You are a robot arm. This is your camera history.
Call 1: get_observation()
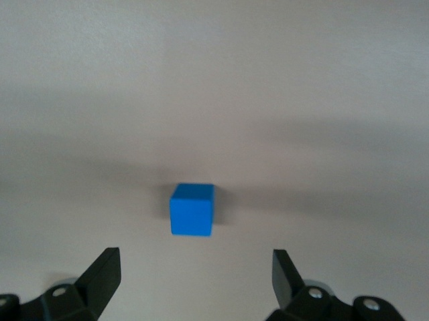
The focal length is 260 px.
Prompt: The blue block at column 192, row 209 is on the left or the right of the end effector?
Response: Left.

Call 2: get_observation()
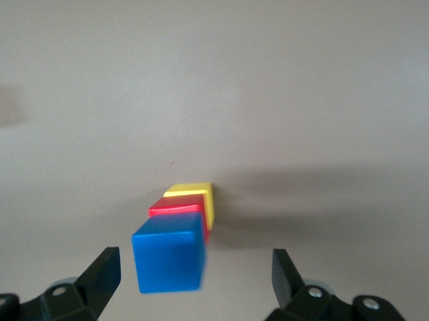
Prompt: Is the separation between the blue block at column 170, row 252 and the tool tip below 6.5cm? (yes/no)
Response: Yes.

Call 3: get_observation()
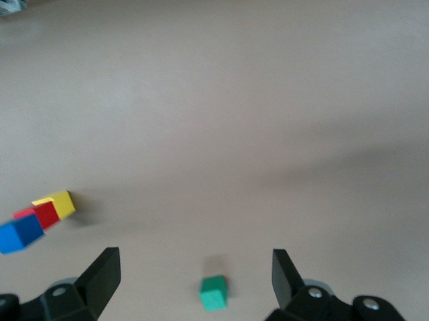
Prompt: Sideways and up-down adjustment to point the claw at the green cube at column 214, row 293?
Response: Right: 1.1cm / down: 26.6cm.

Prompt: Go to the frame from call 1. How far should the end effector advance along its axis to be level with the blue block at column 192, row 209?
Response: Around 13.9cm.

